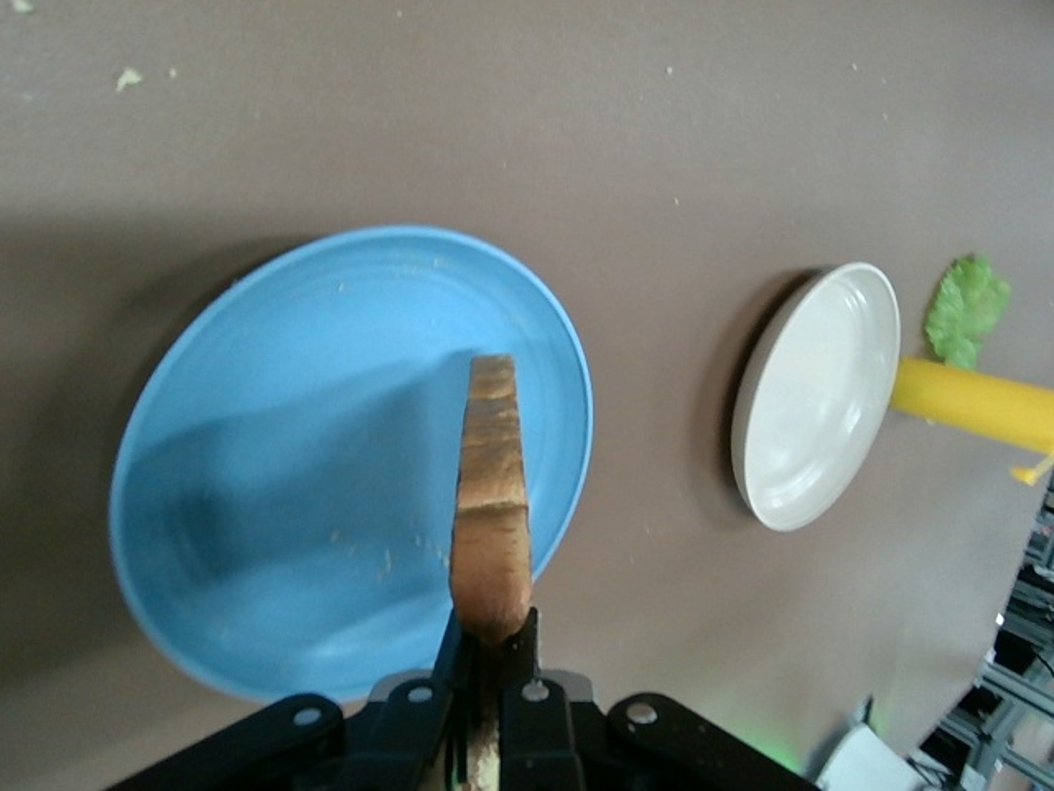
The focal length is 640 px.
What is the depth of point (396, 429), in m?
0.268
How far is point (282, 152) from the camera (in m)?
0.219
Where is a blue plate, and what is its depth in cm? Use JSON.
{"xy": [287, 470], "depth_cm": 24.4}
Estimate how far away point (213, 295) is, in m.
0.219
